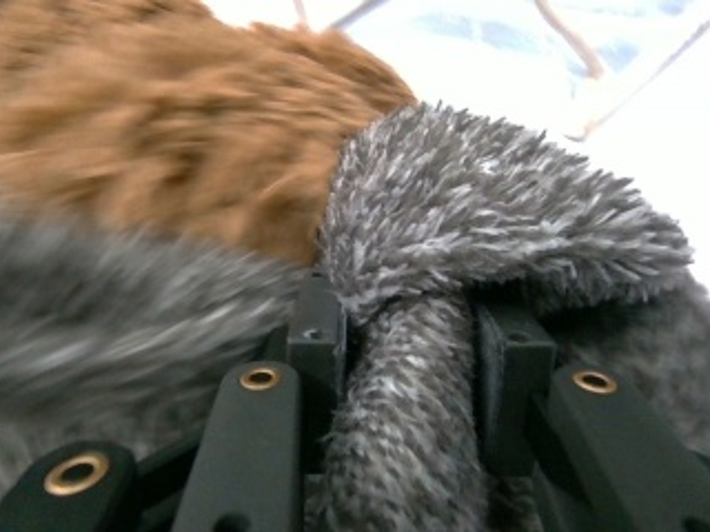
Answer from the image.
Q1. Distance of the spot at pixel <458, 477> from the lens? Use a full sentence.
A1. The spot at pixel <458, 477> has a depth from the camera of 2.7 inches.

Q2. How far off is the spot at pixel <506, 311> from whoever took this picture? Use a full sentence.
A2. The scene depth at the spot at pixel <506, 311> is 3.2 inches.

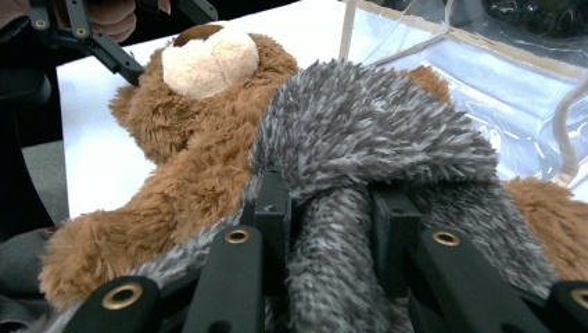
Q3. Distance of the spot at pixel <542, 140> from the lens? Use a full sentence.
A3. The spot at pixel <542, 140> has a depth from the camera of 10.4 inches.

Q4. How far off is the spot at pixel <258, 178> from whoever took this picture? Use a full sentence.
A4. The scene depth at the spot at pixel <258, 178> is 3.9 inches.

